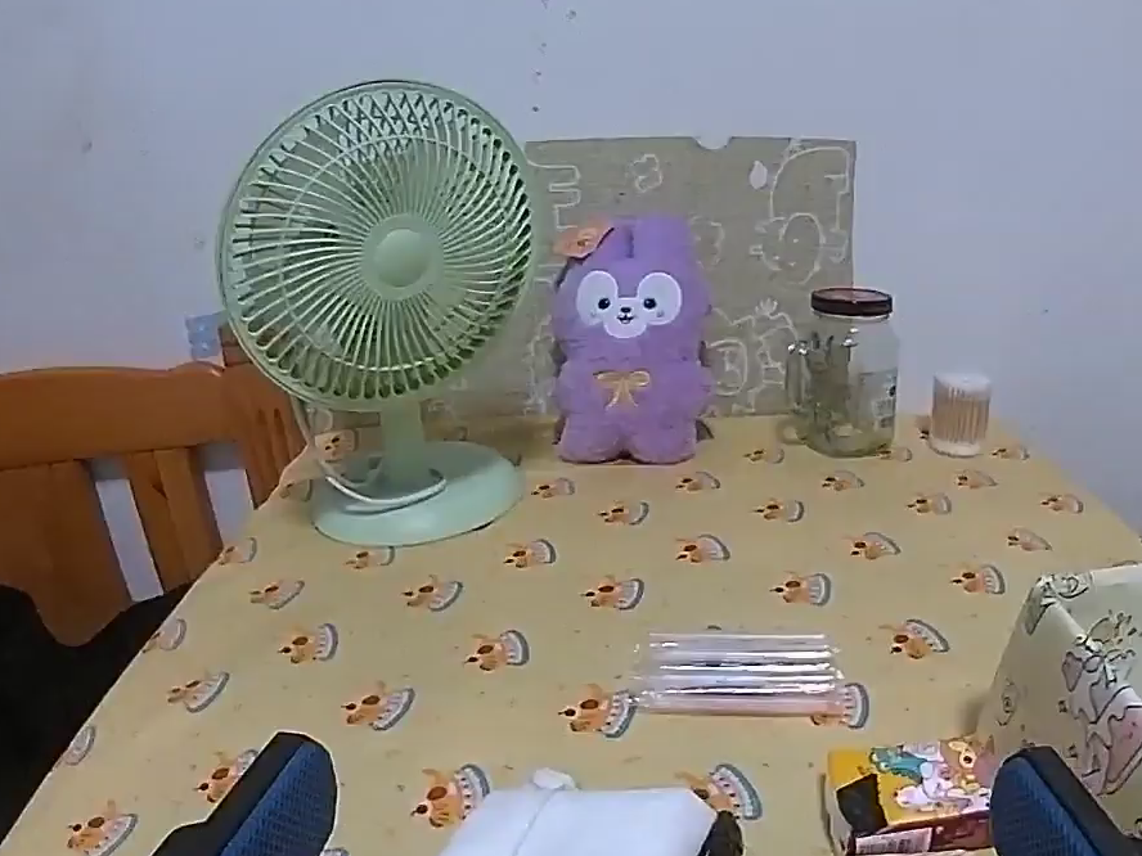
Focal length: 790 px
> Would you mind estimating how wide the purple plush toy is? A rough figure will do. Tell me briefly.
Somewhere near 12 centimetres.
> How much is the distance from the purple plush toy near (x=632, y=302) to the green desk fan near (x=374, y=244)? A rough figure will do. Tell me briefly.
About 28 centimetres.
